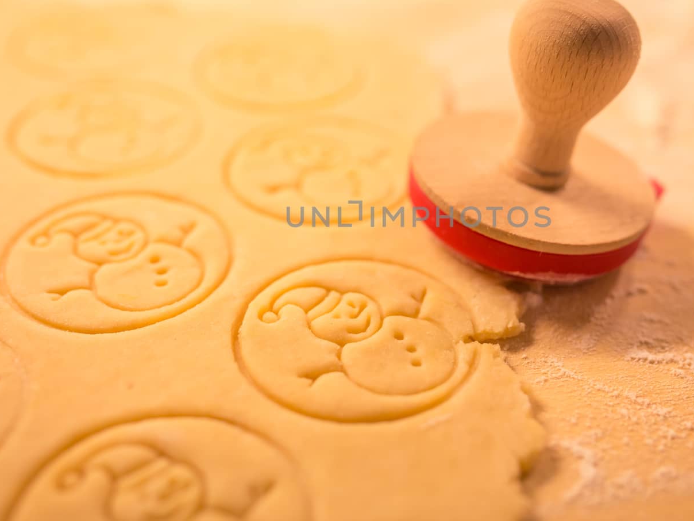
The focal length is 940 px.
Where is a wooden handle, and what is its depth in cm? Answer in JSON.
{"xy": [565, 75], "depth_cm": 24.9}
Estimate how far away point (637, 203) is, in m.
0.274
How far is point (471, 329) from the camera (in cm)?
25.3
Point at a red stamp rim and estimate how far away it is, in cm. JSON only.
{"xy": [521, 255], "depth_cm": 25.8}
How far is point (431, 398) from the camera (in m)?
0.233
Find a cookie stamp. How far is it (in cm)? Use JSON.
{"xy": [356, 341], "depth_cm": 24.5}
